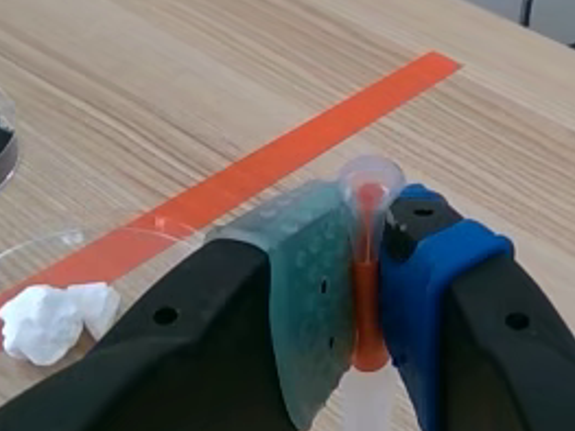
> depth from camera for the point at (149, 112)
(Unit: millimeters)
About 377 mm.
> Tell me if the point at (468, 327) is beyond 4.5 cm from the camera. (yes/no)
yes
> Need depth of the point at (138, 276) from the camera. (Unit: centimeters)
About 30.3 cm from the camera.
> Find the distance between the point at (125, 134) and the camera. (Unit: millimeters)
I'd say 364 mm.
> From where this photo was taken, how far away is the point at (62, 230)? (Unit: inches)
The camera is 12.6 in from the point at (62, 230).
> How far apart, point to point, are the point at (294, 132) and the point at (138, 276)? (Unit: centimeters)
Approximately 10.3 cm.
